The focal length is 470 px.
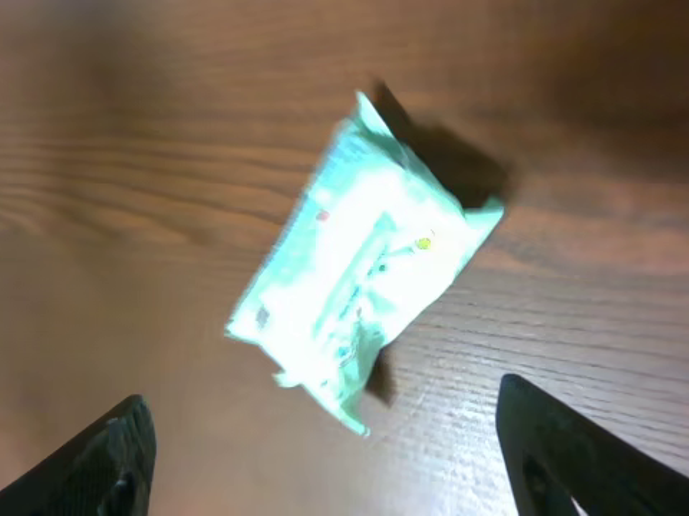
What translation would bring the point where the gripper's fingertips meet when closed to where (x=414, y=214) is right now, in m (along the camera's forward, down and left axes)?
(0.072, -0.050, -0.031)

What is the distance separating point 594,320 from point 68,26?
0.361 meters

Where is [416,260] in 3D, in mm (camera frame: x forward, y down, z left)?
(170, 1, -26)

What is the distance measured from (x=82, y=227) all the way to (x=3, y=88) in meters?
0.153

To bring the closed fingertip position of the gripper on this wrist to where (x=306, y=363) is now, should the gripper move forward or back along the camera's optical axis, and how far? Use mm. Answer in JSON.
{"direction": "forward", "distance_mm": 93}

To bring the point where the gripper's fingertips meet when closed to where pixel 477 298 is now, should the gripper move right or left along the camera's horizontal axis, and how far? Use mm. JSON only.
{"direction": "right", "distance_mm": 59}

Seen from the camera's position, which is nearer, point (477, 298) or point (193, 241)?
point (477, 298)

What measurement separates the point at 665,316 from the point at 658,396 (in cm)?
2.7

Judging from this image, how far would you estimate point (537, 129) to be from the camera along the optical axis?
6.79 inches

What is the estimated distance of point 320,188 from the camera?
189 millimetres

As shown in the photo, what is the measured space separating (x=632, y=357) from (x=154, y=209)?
0.820 feet

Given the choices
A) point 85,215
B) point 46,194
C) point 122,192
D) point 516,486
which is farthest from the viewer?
point 46,194

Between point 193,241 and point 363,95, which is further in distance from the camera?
point 193,241

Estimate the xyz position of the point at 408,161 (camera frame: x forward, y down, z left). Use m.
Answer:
(0.171, -0.035, -0.023)

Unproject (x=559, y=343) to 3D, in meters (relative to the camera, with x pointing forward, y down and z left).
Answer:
(0.175, 0.031, -0.078)

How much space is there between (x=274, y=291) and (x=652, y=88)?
151 mm

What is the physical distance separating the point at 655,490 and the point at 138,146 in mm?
293

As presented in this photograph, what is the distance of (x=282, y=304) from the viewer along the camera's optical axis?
0.634 ft

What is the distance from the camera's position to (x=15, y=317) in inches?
14.81

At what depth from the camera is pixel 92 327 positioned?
31.9 cm

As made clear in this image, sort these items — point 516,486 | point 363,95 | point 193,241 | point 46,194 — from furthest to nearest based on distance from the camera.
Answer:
point 46,194 → point 193,241 → point 363,95 → point 516,486

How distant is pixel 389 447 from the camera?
0.212 meters

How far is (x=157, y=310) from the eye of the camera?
0.283m

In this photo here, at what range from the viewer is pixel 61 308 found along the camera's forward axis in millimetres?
339

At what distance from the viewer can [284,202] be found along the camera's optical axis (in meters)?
0.229

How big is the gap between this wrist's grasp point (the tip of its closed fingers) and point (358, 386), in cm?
9.7

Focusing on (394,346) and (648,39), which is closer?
(648,39)
